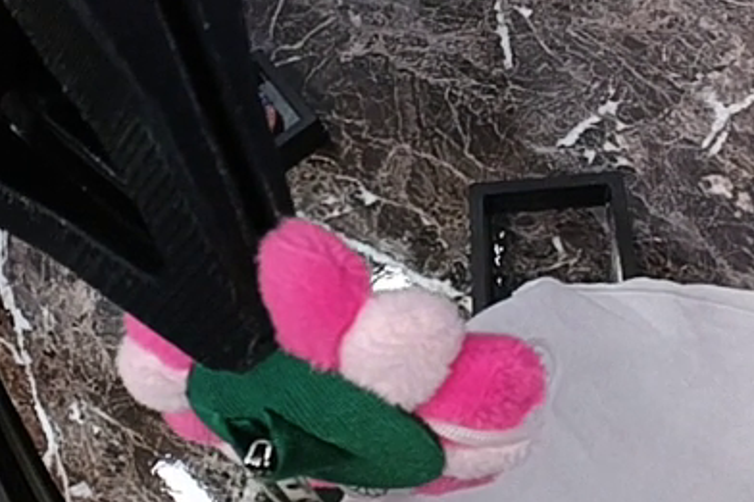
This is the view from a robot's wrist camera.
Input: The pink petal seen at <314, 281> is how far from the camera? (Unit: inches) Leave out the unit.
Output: 3.0
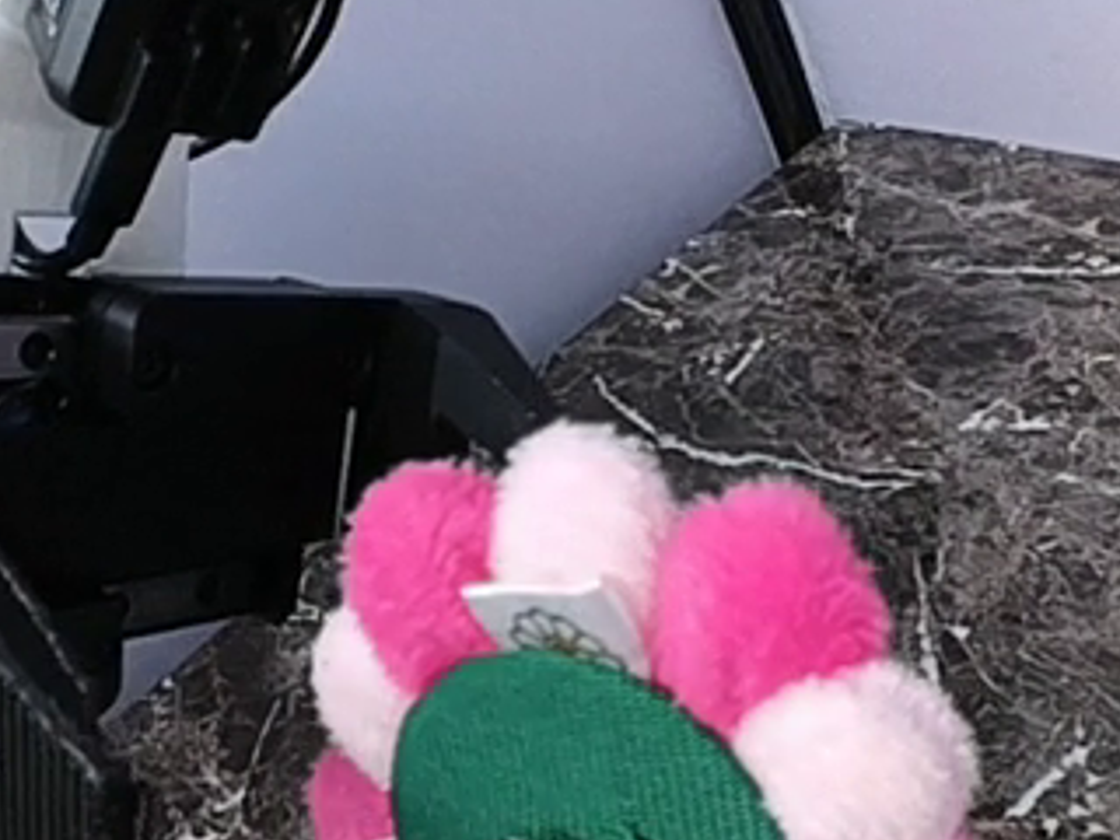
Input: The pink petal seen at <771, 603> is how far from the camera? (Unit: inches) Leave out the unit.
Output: 3.2
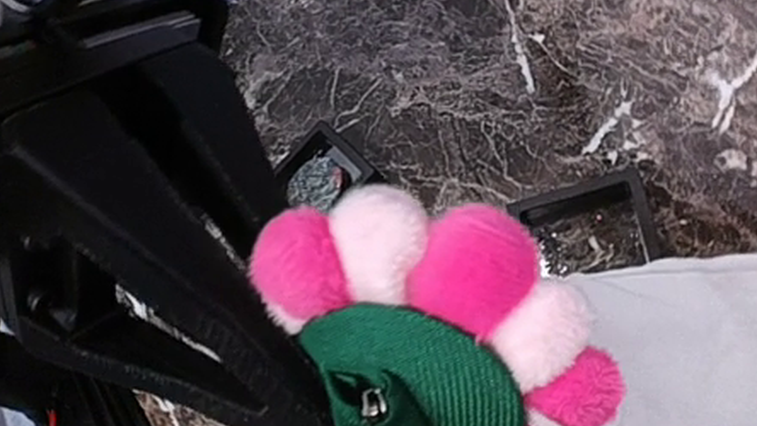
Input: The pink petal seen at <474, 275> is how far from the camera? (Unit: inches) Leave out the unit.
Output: 3.0
